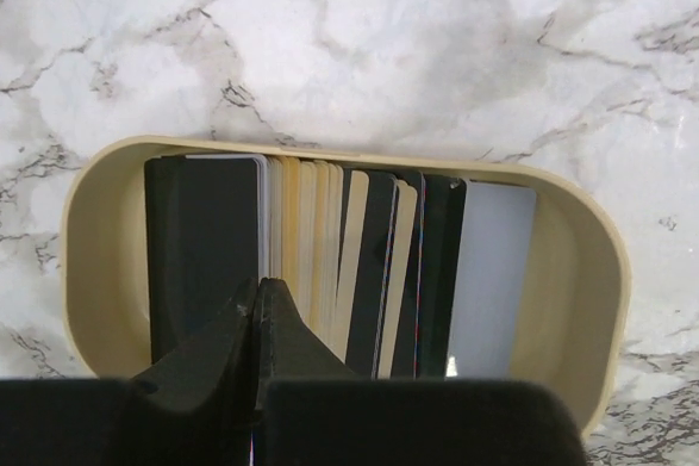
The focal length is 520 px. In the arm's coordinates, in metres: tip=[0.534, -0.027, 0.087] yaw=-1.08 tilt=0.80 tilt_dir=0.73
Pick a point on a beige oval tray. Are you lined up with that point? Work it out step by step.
Beige oval tray: at (569, 320)
Spot straight below the gripper: (290, 266)
Gap right in the picture ≈ 0.099 m
Gap up in the picture ≈ -0.018 m
Picture right, in the arm's axes = (cos(yaw), sin(yaw)) = (cos(-1.08), sin(-1.08)) = (0.471, -0.882)
Picture up, in the arm's axes = (-sin(yaw), cos(yaw)) = (0.882, 0.471)
Move = gap right × picture right + gap up × picture up = 0.099 × (0.471, -0.882) + (-0.018) × (0.882, 0.471) = (0.031, -0.096) m
Goal = tip + move = (0.534, -0.027) + (0.031, -0.096) = (0.565, -0.123) m
Length of the move = √(0.031² + (-0.096)²) = 0.101 m
Lined up (within 0.02 m)? 0.101 ≥ 0.02, so no
